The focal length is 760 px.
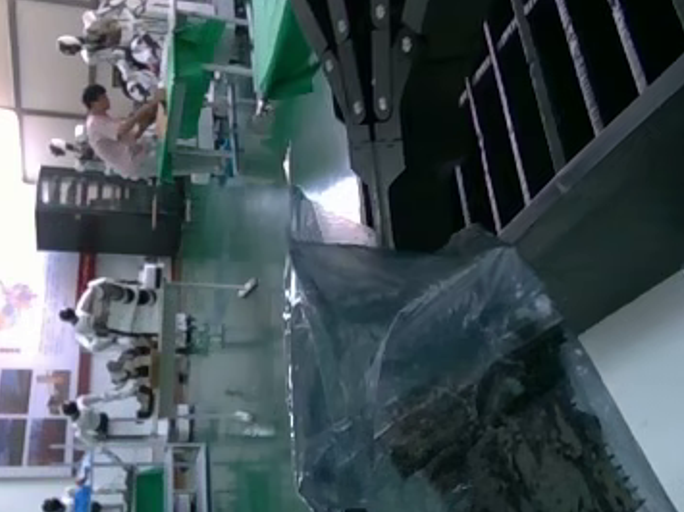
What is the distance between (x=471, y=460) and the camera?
195mm

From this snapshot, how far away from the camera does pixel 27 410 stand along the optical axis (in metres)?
7.281

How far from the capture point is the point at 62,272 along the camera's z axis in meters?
7.912

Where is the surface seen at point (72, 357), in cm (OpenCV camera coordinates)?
(-274.3, 102.9, 758.5)

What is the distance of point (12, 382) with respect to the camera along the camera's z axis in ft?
24.178

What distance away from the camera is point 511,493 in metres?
0.195

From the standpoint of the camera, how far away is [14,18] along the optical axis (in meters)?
7.081

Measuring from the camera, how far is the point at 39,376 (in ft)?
24.508

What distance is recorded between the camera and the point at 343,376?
0.195m

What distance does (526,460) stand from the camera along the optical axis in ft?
0.653

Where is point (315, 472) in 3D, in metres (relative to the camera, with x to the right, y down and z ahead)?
(-0.007, 0.052, 0.182)
